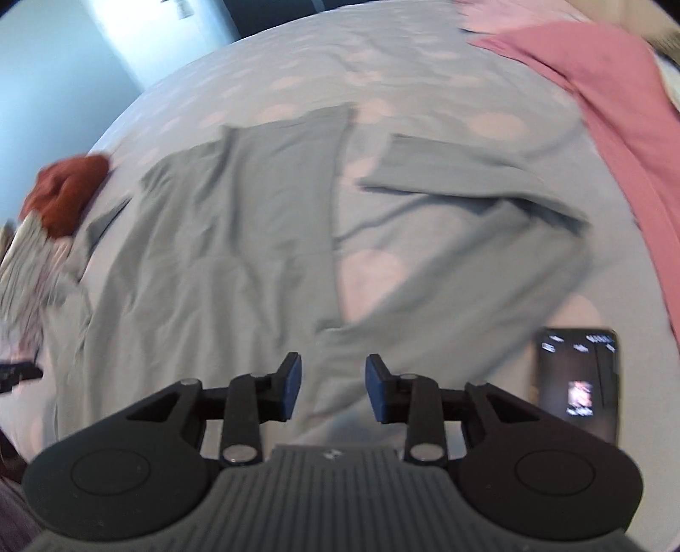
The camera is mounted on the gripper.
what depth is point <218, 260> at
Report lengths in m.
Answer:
0.334 meters
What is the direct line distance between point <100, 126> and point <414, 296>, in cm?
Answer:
272.4 centimeters
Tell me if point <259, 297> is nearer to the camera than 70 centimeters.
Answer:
yes
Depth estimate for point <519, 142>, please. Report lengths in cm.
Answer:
30.2 centimeters
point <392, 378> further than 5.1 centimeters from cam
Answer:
yes
